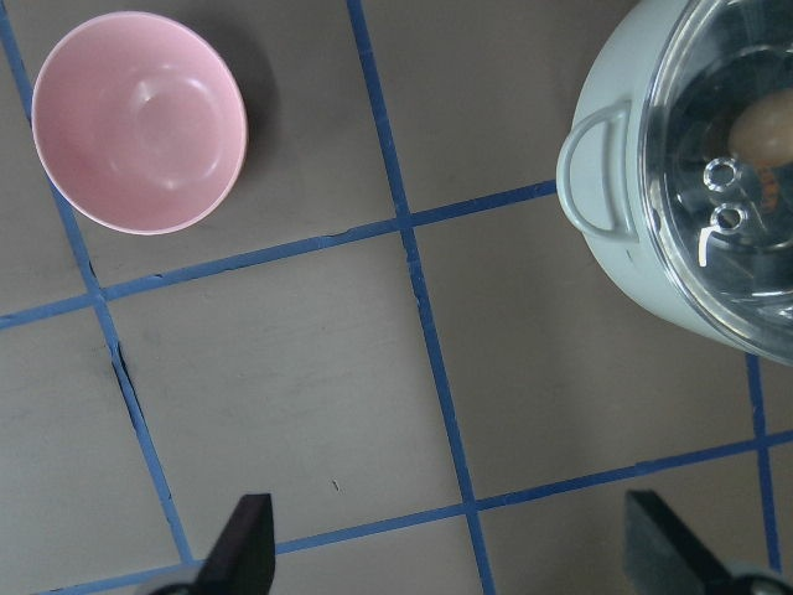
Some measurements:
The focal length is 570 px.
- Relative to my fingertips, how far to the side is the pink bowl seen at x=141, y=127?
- left 19.2 cm
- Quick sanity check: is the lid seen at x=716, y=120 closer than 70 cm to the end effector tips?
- yes
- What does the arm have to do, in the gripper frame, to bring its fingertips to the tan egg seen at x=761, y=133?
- right 21.2 cm, then up 13.9 cm, then forward 20.9 cm
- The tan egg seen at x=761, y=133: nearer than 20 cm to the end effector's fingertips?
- no
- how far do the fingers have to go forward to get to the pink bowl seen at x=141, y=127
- approximately 25.6 cm
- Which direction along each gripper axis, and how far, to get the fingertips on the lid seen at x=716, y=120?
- right 19.5 cm, then up 15.1 cm, then forward 23.0 cm
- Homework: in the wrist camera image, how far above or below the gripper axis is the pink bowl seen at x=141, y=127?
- up 15.2 cm
